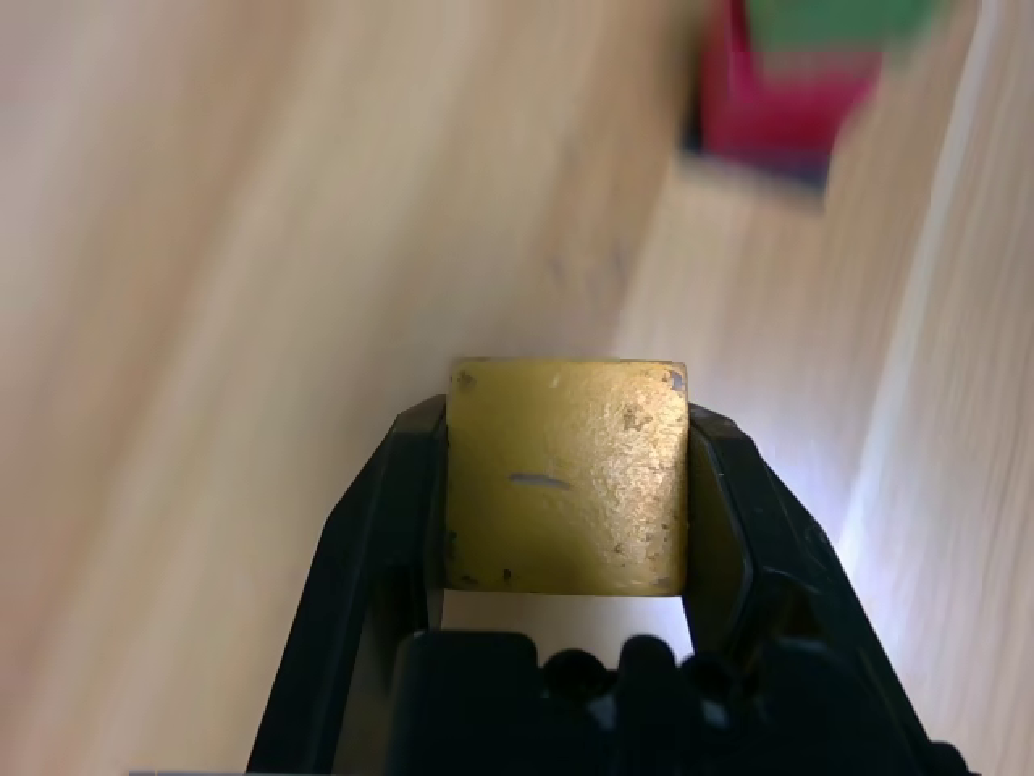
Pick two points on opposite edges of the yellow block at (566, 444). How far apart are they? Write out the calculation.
Real size ≈ 3.9 cm
Edge pixels: (566, 359), (566, 594)
Apparent size = 594 − 359 = 235 px
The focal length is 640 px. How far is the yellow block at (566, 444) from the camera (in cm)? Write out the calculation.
Depth = focal length × real size ÷ apparent size = 640 × 3.9 ÷ 235 = 10.6 cm
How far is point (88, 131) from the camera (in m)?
0.225
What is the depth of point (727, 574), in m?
0.085
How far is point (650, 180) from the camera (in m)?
0.199
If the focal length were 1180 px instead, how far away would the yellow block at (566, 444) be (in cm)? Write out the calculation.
Depth = focal length × real size ÷ apparent size = 1180 × 3.9 ÷ 235 = 19.6 cm
